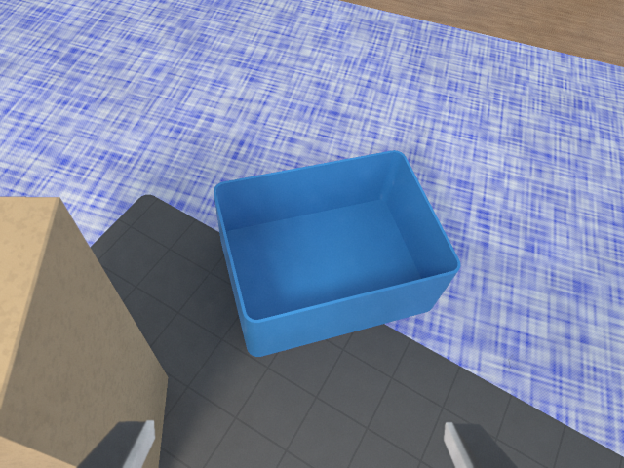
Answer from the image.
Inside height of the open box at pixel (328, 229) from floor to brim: 6.6 cm
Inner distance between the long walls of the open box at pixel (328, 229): 11.4 cm
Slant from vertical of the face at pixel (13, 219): 90°
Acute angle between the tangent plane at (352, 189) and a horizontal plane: 90°
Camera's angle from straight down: 33°
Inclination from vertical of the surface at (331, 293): 90°
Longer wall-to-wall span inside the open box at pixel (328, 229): 15.3 cm
